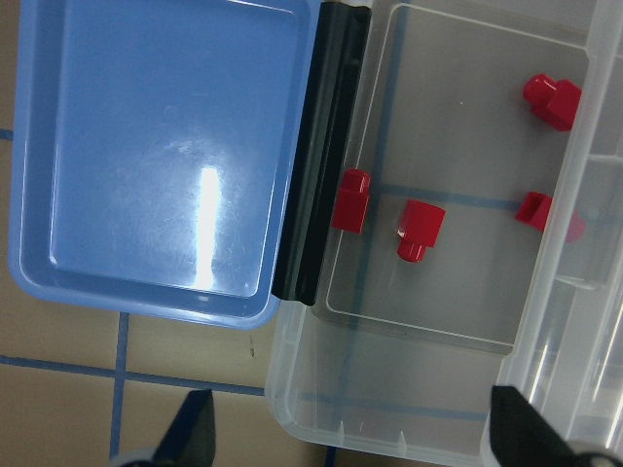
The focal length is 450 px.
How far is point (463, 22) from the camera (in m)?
0.425
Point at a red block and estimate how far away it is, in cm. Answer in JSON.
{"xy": [421, 224], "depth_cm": 42.1}
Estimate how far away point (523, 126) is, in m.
0.443
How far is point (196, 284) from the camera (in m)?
0.470
